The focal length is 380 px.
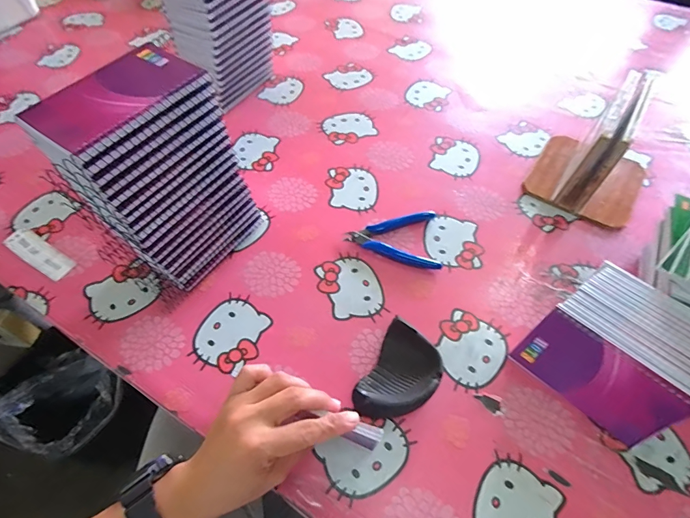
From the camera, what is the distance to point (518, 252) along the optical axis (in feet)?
1.573

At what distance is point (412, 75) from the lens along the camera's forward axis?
2.282 ft

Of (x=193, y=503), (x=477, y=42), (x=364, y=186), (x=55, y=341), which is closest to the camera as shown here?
(x=193, y=503)

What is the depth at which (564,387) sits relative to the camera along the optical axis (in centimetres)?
38.0

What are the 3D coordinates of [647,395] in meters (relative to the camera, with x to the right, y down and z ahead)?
(0.264, 0.120, 0.334)

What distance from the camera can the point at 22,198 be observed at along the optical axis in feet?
1.653

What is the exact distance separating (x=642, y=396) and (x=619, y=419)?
3.5cm

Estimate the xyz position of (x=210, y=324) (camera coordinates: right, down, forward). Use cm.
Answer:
(-15.1, 7.3, 41.5)

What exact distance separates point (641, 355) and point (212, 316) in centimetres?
41.7

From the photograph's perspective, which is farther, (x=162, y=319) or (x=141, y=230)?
(x=162, y=319)

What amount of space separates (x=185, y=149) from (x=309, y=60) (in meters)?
0.460

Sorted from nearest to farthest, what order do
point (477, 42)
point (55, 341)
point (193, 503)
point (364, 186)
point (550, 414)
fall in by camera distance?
point (193, 503)
point (550, 414)
point (364, 186)
point (477, 42)
point (55, 341)

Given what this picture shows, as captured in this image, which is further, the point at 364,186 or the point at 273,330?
the point at 364,186

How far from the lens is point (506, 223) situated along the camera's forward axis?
19.98 inches

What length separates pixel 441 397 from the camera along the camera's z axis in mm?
379

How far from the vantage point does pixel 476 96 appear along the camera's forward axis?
0.669 meters

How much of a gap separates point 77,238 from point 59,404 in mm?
681

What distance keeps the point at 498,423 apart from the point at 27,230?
0.605 m

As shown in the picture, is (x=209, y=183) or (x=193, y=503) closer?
(x=193, y=503)

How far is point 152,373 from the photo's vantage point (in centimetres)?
38.5

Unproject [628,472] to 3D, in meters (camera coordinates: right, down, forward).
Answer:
(0.258, 0.194, 0.345)

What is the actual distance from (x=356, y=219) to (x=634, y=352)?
0.319 m

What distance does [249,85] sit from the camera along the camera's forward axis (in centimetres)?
63.9
